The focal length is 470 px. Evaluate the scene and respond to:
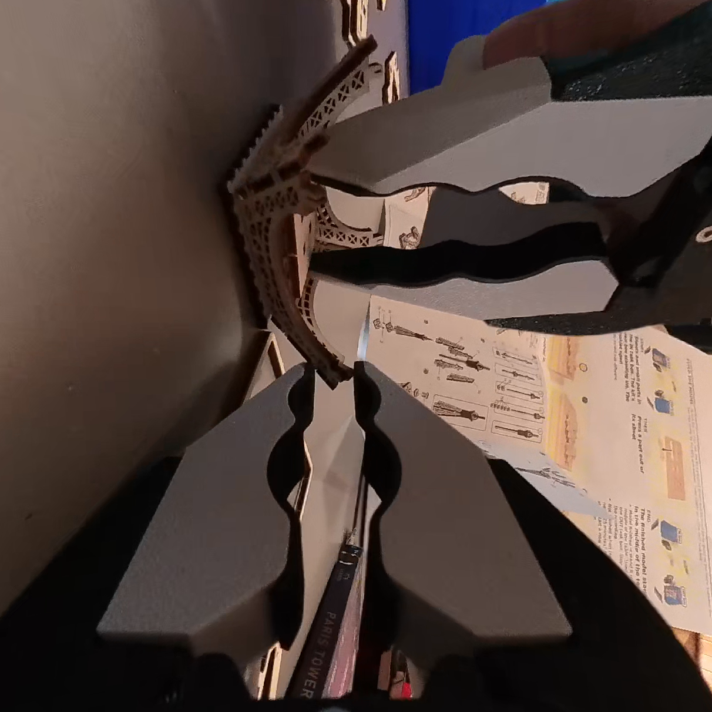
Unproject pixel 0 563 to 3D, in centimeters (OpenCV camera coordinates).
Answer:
(-4.9, 2.9, 6.0)

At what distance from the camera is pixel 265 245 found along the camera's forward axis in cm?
12.8

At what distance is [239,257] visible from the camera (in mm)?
131

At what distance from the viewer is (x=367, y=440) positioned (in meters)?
0.103

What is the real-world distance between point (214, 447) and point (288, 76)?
0.125 metres

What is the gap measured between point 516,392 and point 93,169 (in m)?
0.357

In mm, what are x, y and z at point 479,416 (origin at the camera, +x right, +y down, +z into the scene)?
(94, 49, 365)

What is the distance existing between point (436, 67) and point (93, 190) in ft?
1.490

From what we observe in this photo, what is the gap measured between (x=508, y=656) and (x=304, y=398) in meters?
0.074

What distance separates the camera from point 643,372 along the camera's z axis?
48.4cm

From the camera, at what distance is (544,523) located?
0.259ft

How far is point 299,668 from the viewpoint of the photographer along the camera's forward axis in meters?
0.226

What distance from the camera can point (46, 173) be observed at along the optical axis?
0.222 ft

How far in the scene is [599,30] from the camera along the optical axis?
0.133 meters

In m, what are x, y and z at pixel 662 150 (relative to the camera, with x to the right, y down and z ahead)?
(0.073, -0.047, 0.123)

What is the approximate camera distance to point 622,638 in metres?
0.061
